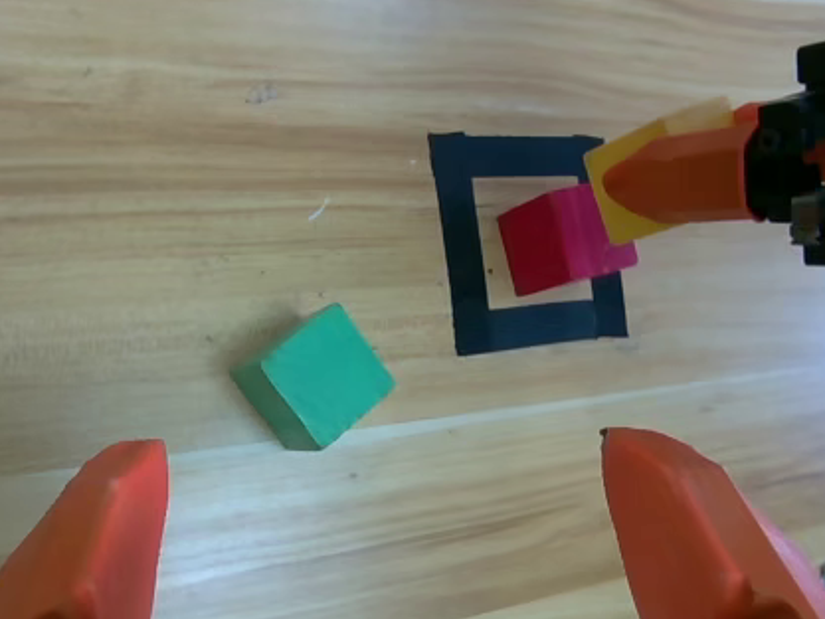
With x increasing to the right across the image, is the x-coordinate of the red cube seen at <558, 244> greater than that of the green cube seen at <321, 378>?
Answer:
yes
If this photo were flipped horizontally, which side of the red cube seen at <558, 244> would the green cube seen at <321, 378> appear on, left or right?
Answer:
right
